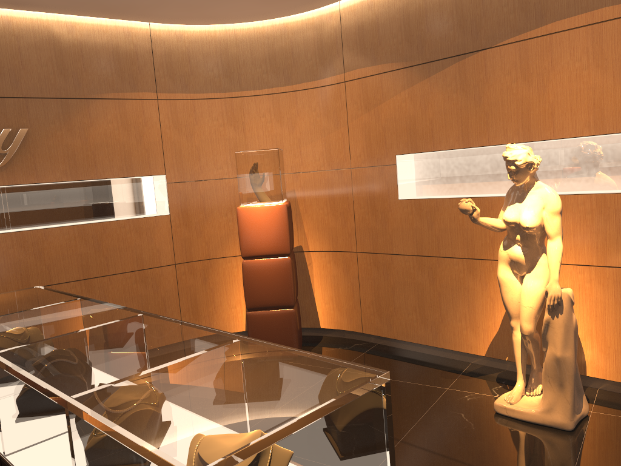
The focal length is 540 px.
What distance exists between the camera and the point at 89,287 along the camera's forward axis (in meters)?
5.06

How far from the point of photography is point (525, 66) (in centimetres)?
399

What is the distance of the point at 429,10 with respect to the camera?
447 cm

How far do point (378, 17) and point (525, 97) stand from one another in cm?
158

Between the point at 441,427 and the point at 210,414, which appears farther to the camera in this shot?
the point at 441,427

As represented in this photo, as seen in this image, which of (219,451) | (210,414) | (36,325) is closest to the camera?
(219,451)

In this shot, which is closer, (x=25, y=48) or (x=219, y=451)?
(x=219, y=451)

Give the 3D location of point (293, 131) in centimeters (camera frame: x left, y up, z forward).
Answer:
(18, 105, 557)

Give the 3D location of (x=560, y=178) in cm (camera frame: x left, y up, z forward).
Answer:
(-182, 40, 393)

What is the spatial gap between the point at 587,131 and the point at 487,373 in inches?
80.2

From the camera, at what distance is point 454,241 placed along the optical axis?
4592 mm

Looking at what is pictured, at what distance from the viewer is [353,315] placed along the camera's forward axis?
5.51 metres

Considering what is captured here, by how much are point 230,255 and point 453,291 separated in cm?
238

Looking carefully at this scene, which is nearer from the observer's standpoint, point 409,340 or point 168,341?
point 168,341

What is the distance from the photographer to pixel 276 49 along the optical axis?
5.51 m

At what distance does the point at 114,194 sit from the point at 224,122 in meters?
1.33

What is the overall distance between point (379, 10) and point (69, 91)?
2.89 meters

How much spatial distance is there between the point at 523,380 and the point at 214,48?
13.8 feet

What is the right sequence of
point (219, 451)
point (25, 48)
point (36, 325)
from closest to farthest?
point (219, 451) → point (36, 325) → point (25, 48)

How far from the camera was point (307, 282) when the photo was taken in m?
5.73

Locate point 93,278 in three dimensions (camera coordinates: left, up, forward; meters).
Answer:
(2.05, -0.43, 5.08)

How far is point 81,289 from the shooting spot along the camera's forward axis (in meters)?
5.02

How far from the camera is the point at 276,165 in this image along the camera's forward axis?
4.87 m
